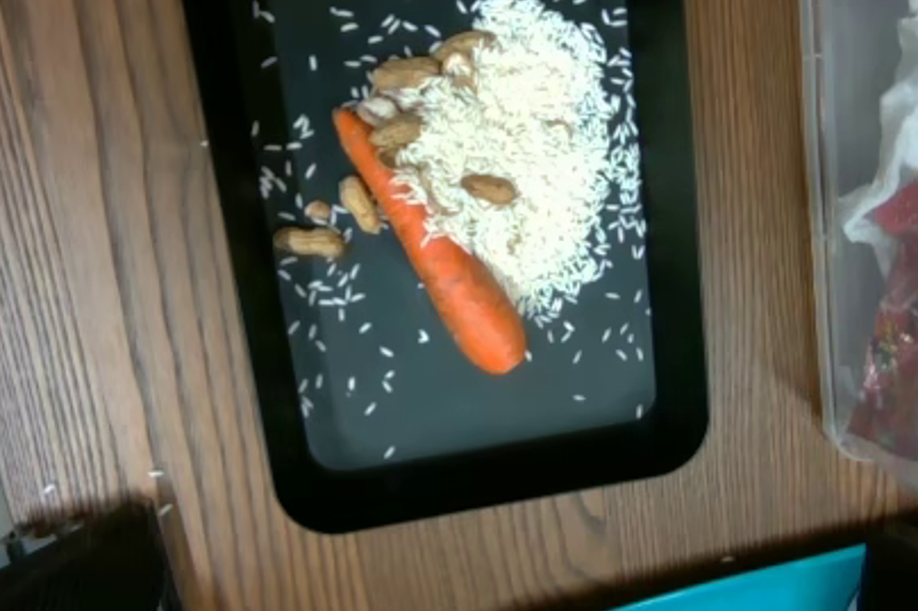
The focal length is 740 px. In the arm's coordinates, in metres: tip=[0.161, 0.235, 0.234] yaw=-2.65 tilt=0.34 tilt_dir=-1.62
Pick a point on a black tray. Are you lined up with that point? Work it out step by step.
Black tray: at (473, 439)
Spot straight below the gripper: (414, 279)
Gap right in the picture ≈ 0.026 m
Gap up in the picture ≈ -0.076 m
Picture right, in the arm's axes = (cos(yaw), sin(yaw)) = (cos(-2.65), sin(-2.65)) = (-0.882, -0.472)
Picture up, in the arm's axes = (-sin(yaw), cos(yaw)) = (0.472, -0.882)
Move = gap right · picture right + gap up · picture up = 0.026 · (-0.882, -0.472) + (-0.076) · (0.472, -0.882) = (-0.059, 0.055) m
Target = tip + move = (0.161, 0.235) + (-0.059, 0.055) = (0.102, 0.290) m
Length of the move = √((-0.059)² + 0.055²) = 0.081 m
Lined up (within 0.02 m)? 0.081 ≥ 0.02, so no
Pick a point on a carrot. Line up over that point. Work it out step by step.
Carrot: at (478, 314)
Spot straight below the gripper: (414, 279)
Gap right in the picture ≈ 0.025 m
Gap up in the picture ≈ -0.012 m
Picture right, in the arm's axes = (cos(yaw), sin(yaw)) = (cos(-2.65), sin(-2.65)) = (-0.882, -0.472)
Picture up, in the arm's axes = (-sin(yaw), cos(yaw)) = (0.472, -0.882)
Move = gap right · picture right + gap up · picture up = 0.025 · (-0.882, -0.472) + (-0.012) · (0.472, -0.882) = (-0.028, -0.001) m
Target = tip + move = (0.161, 0.235) + (-0.028, -0.001) = (0.133, 0.234) m
Length of the move = √((-0.028)² + (-0.001)²) = 0.028 m
Already lined up (within 0.02 m)? 0.028 ≥ 0.02, so no
